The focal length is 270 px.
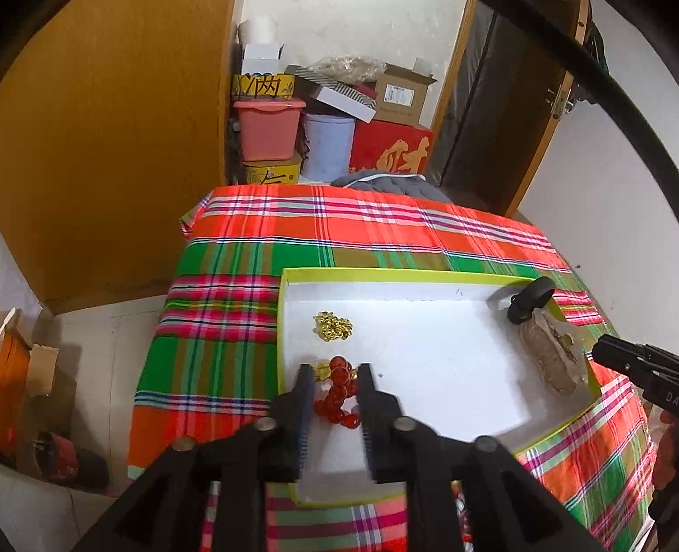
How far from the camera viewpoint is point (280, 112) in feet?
2.29

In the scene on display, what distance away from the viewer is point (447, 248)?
0.30 meters

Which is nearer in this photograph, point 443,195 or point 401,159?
point 443,195

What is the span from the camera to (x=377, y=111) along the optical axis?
0.91 m

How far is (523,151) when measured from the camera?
1433mm

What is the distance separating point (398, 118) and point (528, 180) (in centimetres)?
63.8

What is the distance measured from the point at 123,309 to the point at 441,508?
3.268ft

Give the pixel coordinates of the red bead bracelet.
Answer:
[338,396]

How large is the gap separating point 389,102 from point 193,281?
1031mm

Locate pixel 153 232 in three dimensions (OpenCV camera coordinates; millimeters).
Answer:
(-493, -127, 591)

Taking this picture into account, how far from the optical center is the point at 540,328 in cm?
19.1

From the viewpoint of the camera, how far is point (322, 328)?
7.51 inches

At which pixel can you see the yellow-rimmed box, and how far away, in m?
[282, 328], 0.155 m

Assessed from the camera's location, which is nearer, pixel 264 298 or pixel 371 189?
pixel 264 298

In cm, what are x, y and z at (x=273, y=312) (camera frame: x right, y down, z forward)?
(-5.0, 2.7, 19.8)

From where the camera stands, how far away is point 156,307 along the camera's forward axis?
0.73 m

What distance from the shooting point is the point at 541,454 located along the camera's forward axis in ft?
0.44

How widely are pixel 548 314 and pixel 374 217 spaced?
0.737ft

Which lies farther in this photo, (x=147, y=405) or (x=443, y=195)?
(x=443, y=195)
